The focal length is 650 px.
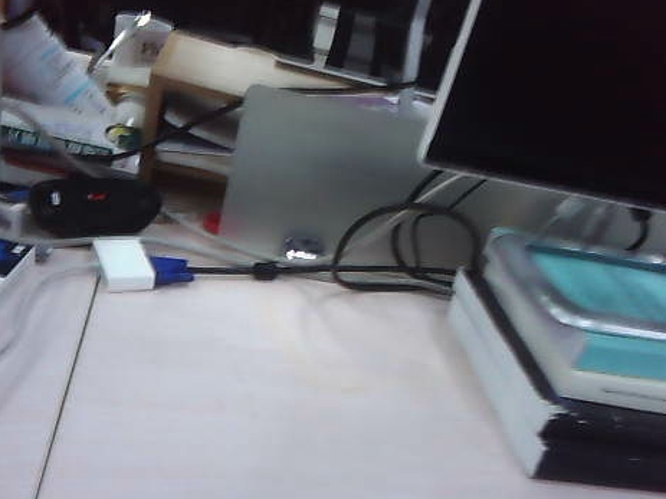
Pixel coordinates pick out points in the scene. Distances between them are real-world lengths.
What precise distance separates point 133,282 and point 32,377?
0.128 m

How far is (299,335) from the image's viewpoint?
0.532 metres

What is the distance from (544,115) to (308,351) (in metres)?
0.243

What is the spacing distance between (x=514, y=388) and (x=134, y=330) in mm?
289

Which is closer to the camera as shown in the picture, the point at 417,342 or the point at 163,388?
the point at 163,388

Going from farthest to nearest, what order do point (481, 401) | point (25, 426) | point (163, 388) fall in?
point (481, 401), point (163, 388), point (25, 426)

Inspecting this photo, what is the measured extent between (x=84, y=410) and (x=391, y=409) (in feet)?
0.712

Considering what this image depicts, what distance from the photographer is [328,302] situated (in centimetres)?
59.2

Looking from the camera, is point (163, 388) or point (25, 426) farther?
point (163, 388)

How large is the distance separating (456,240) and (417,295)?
0.066 metres

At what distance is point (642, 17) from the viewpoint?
42.4cm

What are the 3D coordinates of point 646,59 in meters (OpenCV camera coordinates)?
(0.201, -0.121, 0.437)

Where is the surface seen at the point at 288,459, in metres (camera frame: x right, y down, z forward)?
(-0.028, 0.133, 0.407)

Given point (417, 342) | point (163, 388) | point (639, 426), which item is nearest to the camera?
point (163, 388)

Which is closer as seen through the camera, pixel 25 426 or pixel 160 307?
pixel 25 426

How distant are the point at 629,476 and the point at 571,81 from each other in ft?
0.914

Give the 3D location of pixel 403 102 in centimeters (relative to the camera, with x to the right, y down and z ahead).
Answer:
(6.7, -14.0, 63.8)

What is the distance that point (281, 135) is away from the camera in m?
0.588

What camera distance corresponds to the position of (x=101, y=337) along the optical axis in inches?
18.20

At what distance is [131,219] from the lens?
1.910ft

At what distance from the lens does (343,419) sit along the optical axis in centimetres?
45.6

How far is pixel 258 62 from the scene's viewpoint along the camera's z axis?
73.1 centimetres

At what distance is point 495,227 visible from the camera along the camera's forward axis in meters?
0.613
